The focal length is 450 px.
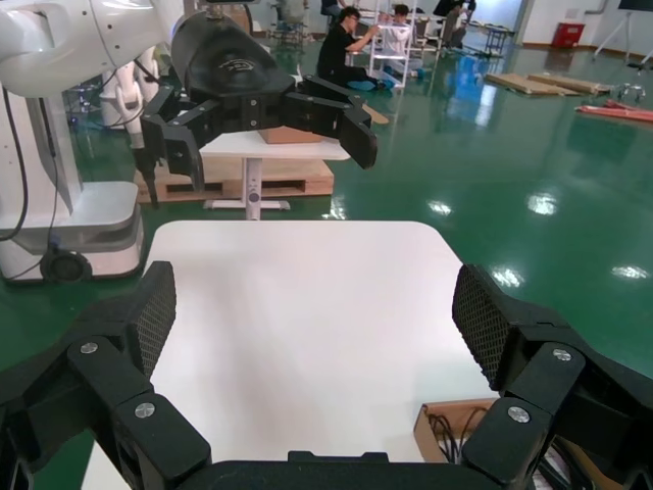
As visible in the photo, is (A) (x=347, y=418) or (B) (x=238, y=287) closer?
(A) (x=347, y=418)

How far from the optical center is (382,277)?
2.472 ft

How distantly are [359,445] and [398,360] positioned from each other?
0.459ft

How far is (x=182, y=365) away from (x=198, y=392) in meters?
0.051

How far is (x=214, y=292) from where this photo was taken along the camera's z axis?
2.308 feet

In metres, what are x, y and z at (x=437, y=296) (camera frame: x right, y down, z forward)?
(0.173, 0.081, 0.717)

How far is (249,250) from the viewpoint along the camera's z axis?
2.649 feet

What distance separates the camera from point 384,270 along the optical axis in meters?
0.772

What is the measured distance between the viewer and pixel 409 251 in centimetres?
81.7

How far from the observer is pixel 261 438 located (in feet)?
1.630

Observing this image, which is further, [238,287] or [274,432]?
[238,287]

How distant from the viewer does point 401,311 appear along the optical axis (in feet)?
2.242

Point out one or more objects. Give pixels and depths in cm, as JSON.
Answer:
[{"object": "table", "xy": [305, 317], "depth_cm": 66.5}, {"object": "box", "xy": [441, 423], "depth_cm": 48.6}]

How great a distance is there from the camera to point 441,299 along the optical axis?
2.331 feet

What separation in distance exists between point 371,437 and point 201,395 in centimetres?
21.1

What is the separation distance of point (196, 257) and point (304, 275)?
20.0 centimetres

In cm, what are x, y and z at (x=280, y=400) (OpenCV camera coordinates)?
(-5.8, 19.1, 54.0)
